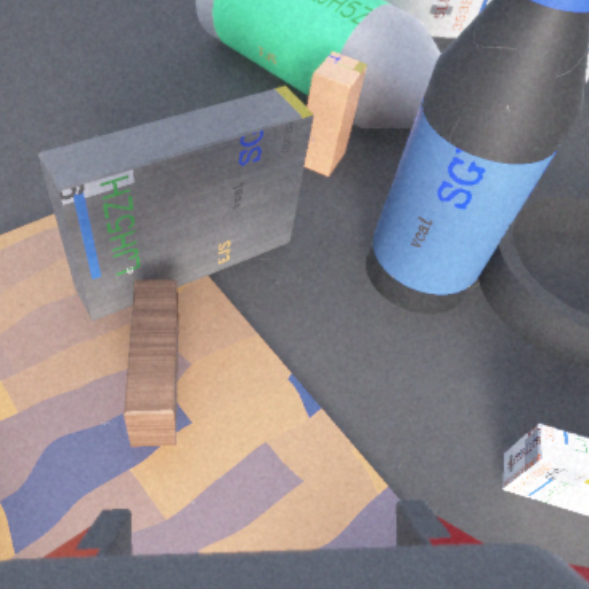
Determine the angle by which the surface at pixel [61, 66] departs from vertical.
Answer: 90 degrees
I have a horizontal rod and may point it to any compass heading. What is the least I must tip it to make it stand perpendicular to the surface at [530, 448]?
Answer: 1 degree
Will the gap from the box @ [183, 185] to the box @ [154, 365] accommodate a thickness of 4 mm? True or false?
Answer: True
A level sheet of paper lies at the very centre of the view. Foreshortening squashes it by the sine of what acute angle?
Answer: 52 degrees
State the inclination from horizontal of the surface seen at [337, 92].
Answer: 89 degrees
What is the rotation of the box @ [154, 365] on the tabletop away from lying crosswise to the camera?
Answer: 84 degrees
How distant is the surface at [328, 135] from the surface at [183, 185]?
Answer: 112 mm
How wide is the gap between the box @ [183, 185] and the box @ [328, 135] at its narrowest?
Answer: 47 mm
